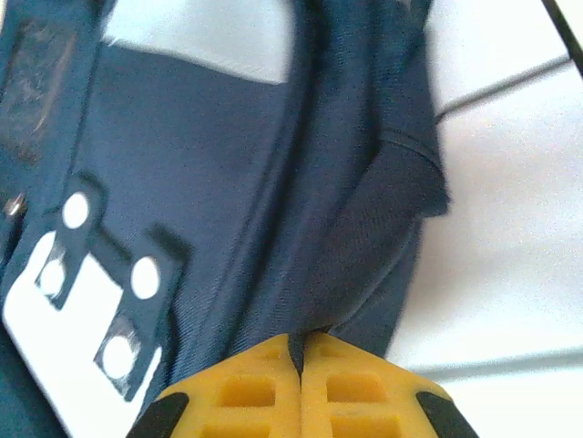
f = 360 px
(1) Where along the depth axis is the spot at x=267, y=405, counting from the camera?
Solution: 7.0 cm.
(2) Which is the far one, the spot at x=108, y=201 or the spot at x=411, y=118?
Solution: The spot at x=108, y=201 lies farther out.
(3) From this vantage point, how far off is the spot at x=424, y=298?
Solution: Close to 14.0 cm.
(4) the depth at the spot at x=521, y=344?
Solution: I'd estimate 12.2 cm.
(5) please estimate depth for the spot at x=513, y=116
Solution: Maybe 13.7 cm.
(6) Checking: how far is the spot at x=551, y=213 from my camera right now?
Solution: Close to 12.5 cm.
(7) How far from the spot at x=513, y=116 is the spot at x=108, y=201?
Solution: Close to 17.4 cm.
